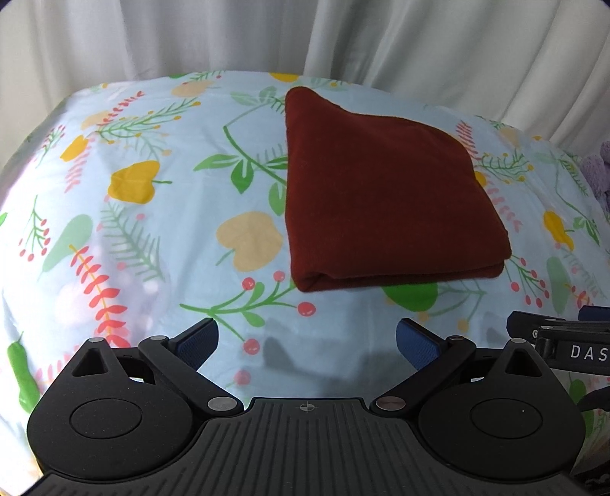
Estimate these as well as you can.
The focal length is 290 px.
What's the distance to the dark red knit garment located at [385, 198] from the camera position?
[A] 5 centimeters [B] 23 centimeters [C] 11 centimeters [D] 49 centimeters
B
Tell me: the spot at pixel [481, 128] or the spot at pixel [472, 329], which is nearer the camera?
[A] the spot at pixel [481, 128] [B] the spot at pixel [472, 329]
B
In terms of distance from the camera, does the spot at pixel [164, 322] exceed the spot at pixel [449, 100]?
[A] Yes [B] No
B
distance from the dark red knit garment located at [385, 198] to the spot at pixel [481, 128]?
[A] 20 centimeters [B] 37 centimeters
B
